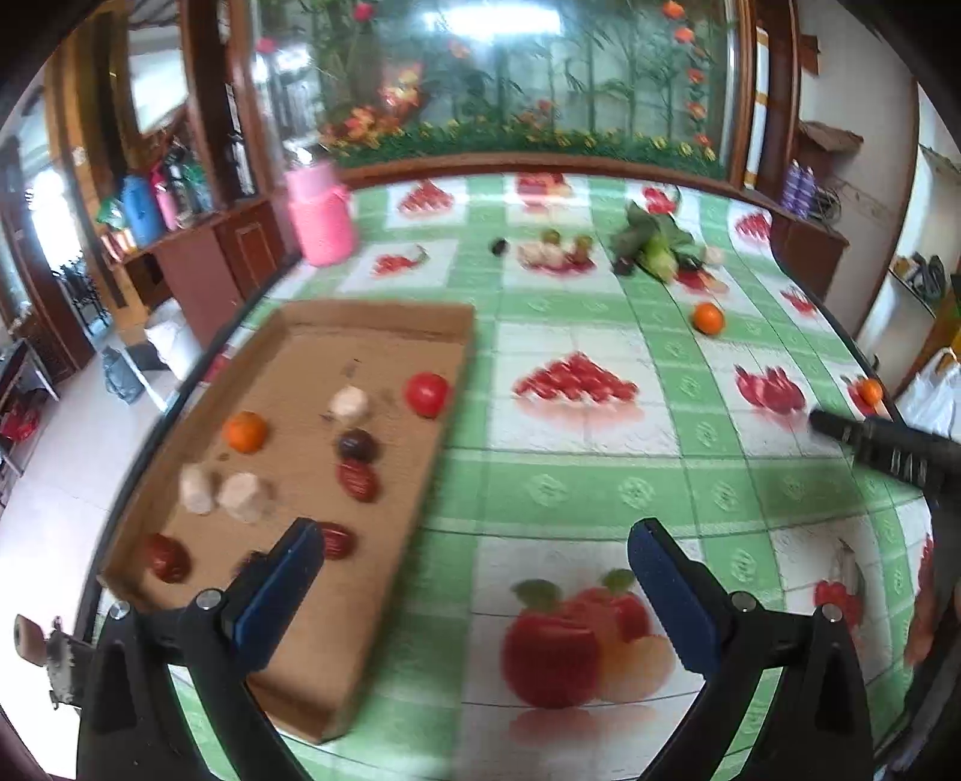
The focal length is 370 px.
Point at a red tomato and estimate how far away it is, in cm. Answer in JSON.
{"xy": [425, 392], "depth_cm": 24.1}
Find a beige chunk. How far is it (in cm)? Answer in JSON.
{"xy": [245, 497], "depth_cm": 19.0}
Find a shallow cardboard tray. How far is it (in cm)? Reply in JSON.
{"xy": [315, 348], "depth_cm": 31.8}
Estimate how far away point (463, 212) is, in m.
0.52
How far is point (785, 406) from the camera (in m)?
0.25
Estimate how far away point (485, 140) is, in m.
1.01
